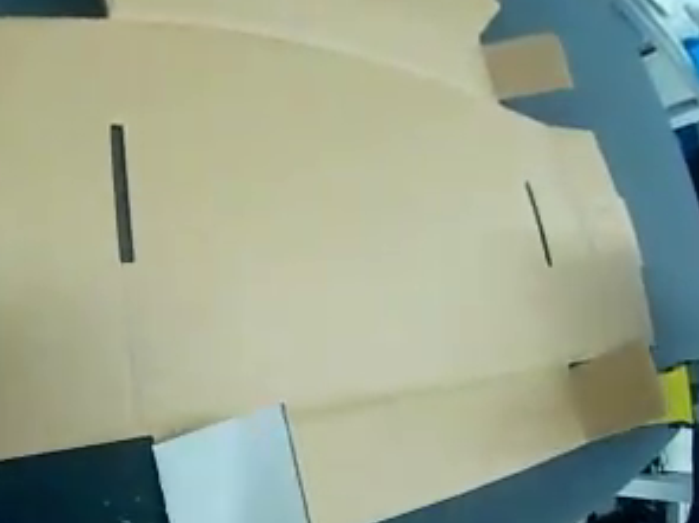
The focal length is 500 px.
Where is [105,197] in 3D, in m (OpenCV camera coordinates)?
(-0.065, -0.020, 0.125)

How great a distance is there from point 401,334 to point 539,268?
0.100 meters

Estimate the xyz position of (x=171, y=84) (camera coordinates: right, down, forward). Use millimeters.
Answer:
(-53, -61, 148)

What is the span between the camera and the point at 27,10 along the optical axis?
12.9 cm

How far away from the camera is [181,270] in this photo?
0.132 meters

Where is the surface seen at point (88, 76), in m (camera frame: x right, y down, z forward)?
(-0.074, -0.063, 0.133)

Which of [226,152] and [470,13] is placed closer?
[226,152]

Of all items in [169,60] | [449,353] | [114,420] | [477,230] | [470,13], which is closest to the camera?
[114,420]

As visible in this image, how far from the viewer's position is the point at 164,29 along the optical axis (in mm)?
154

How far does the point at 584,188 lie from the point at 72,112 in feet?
0.884

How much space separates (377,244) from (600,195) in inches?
7.39

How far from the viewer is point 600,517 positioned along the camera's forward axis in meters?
1.378

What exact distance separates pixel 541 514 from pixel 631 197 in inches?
10.61

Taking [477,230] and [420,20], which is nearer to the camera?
[477,230]

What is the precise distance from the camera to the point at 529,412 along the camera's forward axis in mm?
198

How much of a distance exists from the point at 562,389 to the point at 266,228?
0.518 feet

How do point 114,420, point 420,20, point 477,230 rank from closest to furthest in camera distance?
point 114,420
point 477,230
point 420,20

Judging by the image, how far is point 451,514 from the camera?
0.538ft

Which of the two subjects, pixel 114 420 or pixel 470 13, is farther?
pixel 470 13

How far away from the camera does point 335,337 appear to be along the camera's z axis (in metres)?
0.153

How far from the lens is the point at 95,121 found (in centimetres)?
13.0

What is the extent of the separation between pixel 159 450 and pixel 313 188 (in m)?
0.097

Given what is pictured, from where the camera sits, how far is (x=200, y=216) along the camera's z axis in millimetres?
140
